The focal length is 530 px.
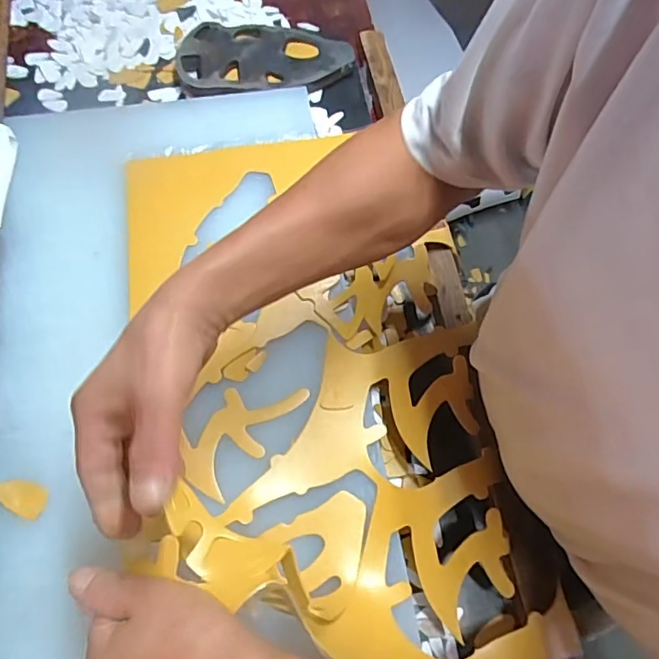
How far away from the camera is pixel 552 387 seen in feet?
1.057

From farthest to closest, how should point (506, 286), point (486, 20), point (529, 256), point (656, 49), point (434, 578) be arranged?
point (434, 578) → point (506, 286) → point (529, 256) → point (486, 20) → point (656, 49)

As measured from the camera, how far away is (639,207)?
0.235 metres

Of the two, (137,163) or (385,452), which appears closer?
(385,452)

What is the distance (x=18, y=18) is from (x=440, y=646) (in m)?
0.974

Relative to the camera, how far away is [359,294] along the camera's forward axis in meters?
0.543

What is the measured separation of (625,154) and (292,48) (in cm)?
58.3

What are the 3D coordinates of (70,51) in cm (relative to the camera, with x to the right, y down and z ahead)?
(-36.6, -39.3, 74.8)

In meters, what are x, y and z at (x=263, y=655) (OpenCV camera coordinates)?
(-0.036, 0.176, 0.287)

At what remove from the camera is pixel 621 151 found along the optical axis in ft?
0.790

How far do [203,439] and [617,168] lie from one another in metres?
0.397

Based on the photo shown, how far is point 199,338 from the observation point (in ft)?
1.106

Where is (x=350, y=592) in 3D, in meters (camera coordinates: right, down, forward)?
(0.017, 0.212, 0.426)

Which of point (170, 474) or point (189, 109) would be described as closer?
point (170, 474)

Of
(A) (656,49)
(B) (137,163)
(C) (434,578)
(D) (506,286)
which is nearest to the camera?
(A) (656,49)

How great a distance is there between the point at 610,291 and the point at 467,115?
138 millimetres

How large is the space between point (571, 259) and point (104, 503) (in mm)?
313

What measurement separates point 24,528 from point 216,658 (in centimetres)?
27.7

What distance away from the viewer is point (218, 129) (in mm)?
654

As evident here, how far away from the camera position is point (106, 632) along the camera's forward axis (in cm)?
31.5

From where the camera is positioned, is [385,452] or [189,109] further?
[189,109]

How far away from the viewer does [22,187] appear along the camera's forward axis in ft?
1.968

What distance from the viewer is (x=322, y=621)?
1.309 ft
